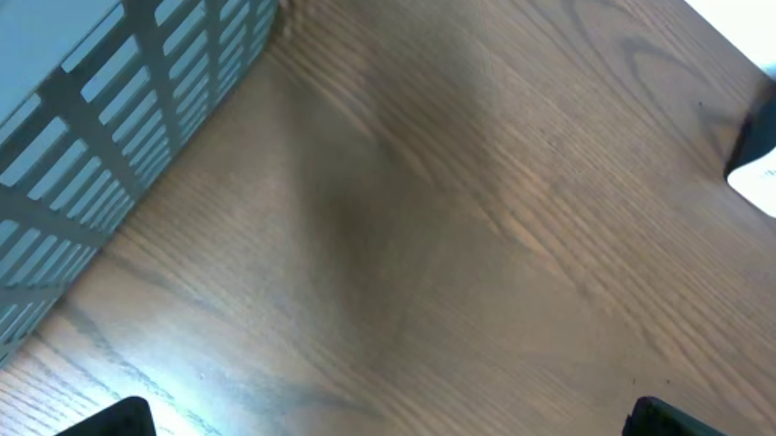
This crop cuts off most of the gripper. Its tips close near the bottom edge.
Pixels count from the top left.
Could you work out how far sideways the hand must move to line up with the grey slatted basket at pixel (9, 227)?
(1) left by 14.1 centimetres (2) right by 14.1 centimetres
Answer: 1
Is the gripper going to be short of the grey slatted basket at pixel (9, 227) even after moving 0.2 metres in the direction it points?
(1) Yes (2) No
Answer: 2
